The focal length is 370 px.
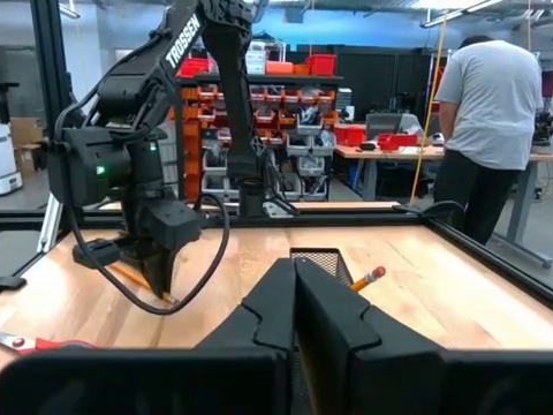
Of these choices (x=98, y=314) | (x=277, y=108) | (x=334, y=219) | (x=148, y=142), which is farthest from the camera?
(x=277, y=108)

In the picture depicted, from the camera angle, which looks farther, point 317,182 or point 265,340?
point 317,182

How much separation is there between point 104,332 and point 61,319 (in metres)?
0.062

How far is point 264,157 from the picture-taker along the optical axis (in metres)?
0.710

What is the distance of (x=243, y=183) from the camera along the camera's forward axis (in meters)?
0.735

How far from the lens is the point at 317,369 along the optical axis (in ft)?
0.254

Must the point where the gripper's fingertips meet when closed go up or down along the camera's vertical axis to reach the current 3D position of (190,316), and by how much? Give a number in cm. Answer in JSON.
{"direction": "down", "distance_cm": 11.2}

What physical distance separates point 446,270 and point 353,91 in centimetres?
346.7

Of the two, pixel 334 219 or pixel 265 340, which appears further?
pixel 334 219

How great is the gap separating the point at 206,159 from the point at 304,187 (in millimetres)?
614

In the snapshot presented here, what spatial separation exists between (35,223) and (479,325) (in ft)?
2.449

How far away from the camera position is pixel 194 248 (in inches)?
25.10

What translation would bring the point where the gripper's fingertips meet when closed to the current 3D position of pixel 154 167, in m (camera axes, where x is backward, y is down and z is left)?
(-0.301, -0.063, 0.141)

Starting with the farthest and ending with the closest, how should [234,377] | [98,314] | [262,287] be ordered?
1. [98,314]
2. [262,287]
3. [234,377]

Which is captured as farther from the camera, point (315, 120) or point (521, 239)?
point (521, 239)

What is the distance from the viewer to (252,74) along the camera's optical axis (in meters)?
2.079

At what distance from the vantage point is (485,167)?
5.382ft

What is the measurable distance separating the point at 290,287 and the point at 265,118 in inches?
83.49

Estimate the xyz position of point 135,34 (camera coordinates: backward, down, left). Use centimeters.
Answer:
(-432.3, -206.4, 168.2)

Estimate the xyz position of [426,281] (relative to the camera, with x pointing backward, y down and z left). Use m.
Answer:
(-0.548, 0.107, -0.215)

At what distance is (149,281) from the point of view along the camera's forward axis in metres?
0.450

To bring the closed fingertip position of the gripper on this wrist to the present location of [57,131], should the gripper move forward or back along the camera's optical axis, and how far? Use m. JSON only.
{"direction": "forward", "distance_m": 0.247}

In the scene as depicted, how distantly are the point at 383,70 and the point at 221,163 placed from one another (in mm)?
2429

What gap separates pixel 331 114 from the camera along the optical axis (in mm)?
2211

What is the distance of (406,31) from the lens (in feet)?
14.405

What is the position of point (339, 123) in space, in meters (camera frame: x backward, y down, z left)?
(-2.545, -0.565, -0.420)

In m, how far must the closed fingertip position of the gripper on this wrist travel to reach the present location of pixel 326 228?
0.645
